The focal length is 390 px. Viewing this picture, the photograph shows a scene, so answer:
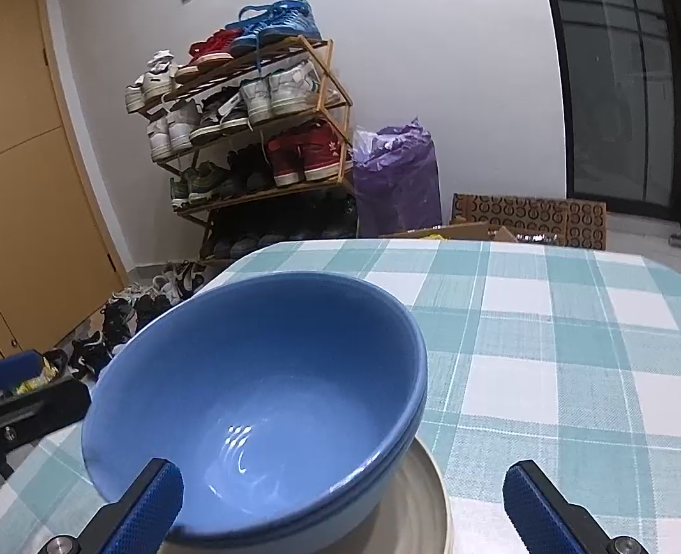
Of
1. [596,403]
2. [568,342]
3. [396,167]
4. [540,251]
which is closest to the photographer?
[596,403]

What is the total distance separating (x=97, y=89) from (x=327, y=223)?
4.895 feet

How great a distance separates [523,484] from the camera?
0.281 feet

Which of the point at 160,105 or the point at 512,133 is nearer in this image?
the point at 512,133

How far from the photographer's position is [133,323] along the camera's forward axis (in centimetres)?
147.7

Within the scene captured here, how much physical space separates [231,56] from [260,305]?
3.378 feet

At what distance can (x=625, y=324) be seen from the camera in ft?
1.046

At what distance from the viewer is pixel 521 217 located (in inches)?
43.20

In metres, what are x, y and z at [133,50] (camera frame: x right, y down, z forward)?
(-0.921, -1.091, 1.393)

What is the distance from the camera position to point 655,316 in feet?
1.047

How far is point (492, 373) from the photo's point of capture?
0.301m

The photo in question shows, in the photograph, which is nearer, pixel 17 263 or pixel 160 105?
pixel 160 105

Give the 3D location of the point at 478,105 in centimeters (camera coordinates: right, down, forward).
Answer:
(40.6, -53.5, 105.3)

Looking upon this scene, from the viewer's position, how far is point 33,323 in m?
1.524

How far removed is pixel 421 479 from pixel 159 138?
131.8 centimetres

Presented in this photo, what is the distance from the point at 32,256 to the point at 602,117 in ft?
9.085

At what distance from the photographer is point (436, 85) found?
1.070 meters

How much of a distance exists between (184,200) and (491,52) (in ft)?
3.588

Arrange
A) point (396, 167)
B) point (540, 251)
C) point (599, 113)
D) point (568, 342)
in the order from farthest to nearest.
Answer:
point (599, 113), point (396, 167), point (540, 251), point (568, 342)

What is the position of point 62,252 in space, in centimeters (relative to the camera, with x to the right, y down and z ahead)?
(-144.3, -20.7, 167.6)

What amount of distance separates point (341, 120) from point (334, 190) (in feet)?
0.833

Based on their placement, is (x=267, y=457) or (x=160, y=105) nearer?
(x=267, y=457)

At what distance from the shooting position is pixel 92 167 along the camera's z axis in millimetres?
1798
